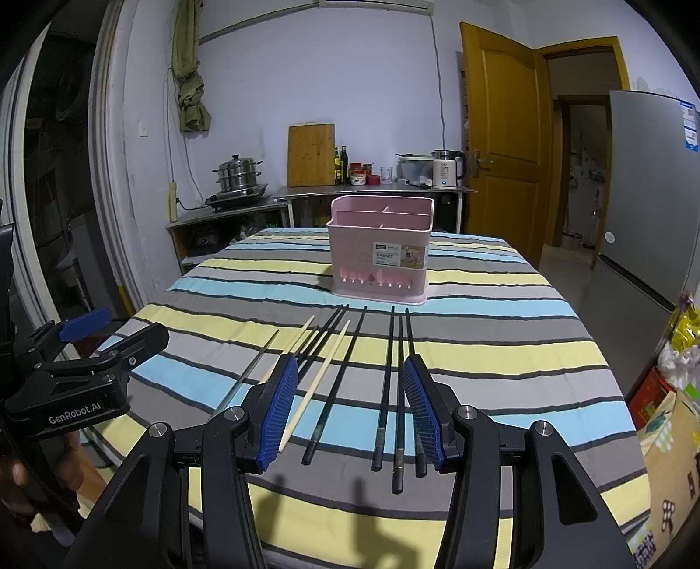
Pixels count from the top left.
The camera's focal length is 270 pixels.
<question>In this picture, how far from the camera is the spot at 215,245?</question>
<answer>58.5 in</answer>
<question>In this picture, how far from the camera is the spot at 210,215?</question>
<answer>51.4 in</answer>
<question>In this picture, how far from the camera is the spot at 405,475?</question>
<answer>6.7 in</answer>
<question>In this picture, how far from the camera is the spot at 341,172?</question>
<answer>65.8 in</answer>
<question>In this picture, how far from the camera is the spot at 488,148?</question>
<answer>54.4 in</answer>
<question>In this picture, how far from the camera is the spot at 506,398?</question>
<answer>8.6 in</answer>
